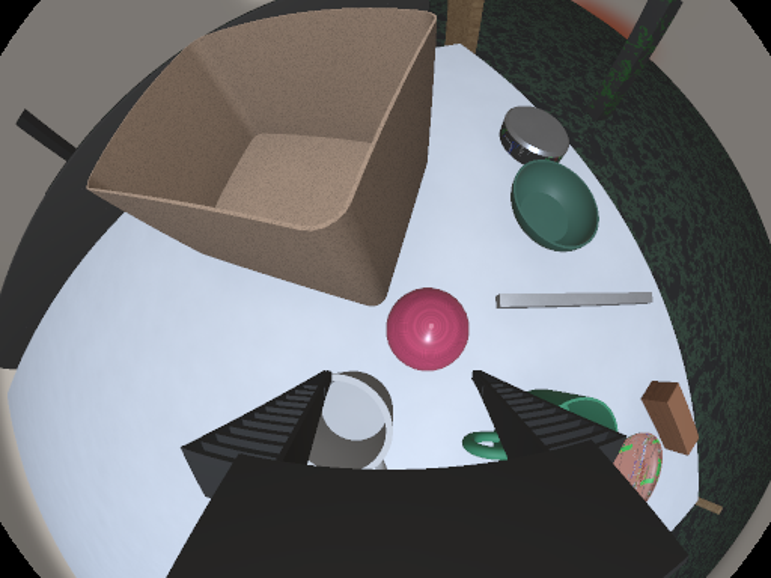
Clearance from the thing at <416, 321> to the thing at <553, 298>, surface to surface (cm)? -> 4.2
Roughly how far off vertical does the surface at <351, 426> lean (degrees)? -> 90
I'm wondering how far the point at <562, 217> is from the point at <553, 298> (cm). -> 10.0
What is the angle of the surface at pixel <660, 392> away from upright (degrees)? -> 0
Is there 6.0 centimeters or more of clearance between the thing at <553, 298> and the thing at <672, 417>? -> yes
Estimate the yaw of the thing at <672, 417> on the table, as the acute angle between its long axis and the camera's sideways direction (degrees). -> 51
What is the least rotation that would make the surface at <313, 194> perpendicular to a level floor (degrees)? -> 90
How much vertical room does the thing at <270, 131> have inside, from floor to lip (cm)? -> 17.2
